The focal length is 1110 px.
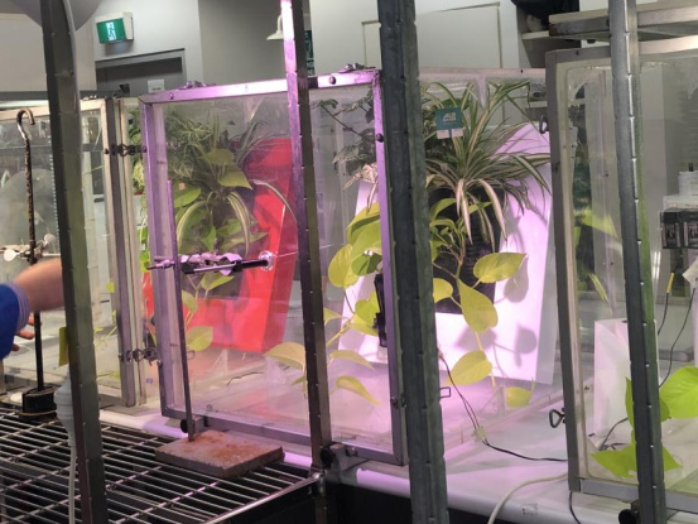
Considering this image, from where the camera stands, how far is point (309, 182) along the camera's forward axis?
81.4 inches

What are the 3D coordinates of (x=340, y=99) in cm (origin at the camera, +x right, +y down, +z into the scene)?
(-2, -31, 209)

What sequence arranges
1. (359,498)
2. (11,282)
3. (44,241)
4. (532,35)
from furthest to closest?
(532,35) → (44,241) → (359,498) → (11,282)

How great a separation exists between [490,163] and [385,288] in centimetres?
36

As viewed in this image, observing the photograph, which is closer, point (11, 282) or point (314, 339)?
point (11, 282)

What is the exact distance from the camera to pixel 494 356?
2295 millimetres

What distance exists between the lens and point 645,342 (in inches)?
62.4

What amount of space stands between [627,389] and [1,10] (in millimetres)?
4090

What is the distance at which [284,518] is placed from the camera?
6.60 ft

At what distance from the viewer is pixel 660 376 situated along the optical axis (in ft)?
5.52

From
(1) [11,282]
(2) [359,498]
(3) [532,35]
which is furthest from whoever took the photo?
(3) [532,35]

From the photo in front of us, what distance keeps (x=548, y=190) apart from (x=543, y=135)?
0.11 m

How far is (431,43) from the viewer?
4153 millimetres

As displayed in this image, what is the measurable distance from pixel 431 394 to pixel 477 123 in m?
1.05

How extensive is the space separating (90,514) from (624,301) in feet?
3.08

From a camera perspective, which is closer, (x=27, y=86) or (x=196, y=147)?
(x=196, y=147)

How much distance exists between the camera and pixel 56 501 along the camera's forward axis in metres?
2.07

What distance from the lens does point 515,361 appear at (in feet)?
7.56

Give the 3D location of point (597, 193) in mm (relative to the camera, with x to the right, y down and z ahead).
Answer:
(410, -113, 1810)

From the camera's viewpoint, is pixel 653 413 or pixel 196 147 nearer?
pixel 653 413

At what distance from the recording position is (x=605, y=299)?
6.19 feet

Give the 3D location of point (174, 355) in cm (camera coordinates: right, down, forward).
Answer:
(-39, 21, 252)

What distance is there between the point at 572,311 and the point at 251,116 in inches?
30.8
